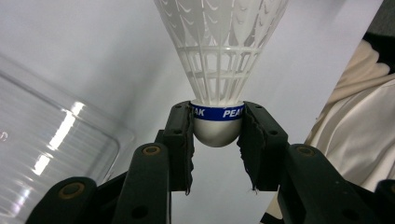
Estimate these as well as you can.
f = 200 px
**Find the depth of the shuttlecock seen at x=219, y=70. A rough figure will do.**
around 8 centimetres

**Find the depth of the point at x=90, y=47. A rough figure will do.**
around 23 centimetres

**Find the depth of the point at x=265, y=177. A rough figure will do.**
around 8 centimetres

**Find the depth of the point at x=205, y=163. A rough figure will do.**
around 25 centimetres

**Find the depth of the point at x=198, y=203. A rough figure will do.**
around 25 centimetres

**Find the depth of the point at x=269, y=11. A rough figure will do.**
around 7 centimetres

